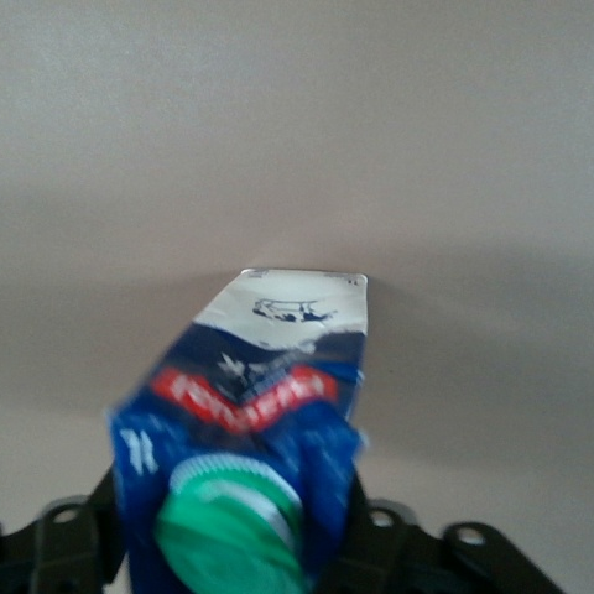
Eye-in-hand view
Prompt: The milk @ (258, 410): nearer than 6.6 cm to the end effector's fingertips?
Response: Yes.

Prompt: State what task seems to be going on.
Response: Gripping or picking up a carton.

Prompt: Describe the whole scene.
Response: A blue and white carton with a green screw cap and a red label band sits between black gripper fingers at the bottom of the view. Behind it is a plain, greyish-beige surface with soft shadows. The picture is somewhat blurry, and no other objects stand out.

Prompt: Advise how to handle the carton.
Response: Grip it gently by its sides so that it doesn't get crushed, and keep it upright in case it's open or full.

